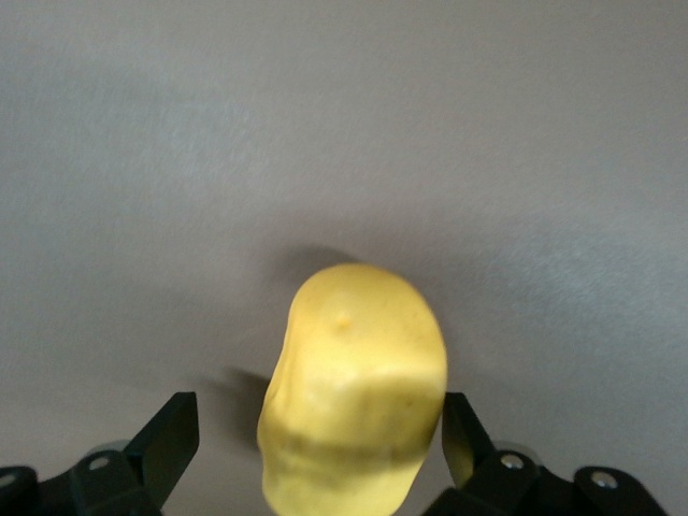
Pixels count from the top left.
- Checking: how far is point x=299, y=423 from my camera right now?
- 12.5cm
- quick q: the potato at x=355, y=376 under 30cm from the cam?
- yes
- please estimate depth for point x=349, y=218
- 15.5cm
